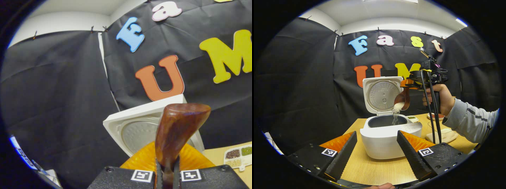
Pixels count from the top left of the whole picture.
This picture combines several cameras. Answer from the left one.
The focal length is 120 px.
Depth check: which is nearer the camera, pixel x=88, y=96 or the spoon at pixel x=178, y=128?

The spoon at pixel x=178, y=128

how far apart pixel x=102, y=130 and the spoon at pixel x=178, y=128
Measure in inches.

About 32.8 inches

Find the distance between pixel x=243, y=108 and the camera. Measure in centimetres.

About 36.9 centimetres

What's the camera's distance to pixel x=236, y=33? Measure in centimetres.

About 31.7 centimetres

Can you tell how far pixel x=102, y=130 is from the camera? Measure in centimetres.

About 81.8 centimetres

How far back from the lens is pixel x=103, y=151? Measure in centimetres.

About 83.6 centimetres

